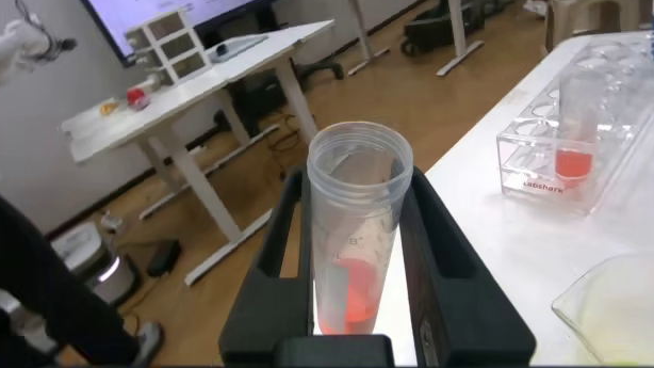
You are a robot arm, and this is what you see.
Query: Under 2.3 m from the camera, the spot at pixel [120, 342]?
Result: yes
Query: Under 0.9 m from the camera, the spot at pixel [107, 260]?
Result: no
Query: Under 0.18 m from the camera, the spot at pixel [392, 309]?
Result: no
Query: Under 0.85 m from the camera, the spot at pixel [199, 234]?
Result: no
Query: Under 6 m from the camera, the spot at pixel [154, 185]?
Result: yes
